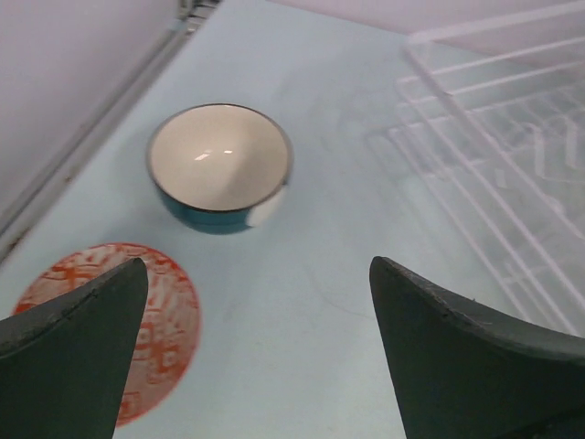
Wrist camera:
how far away is the spot at pixel 345,37 from the camera in this shot
(in centimetres)
Answer:
52.0 cm
how far away is the spot at pixel 152,259 from the camera in this shot
(in centimetres)
Answer:
26.2 cm
how far away is the spot at pixel 203,140 from the camera in this shot
(in centimetres)
Answer:
35.4 cm
how far away is the spot at pixel 441,174 from the camera in this shot
(in centimetres)
Answer:
40.4 cm
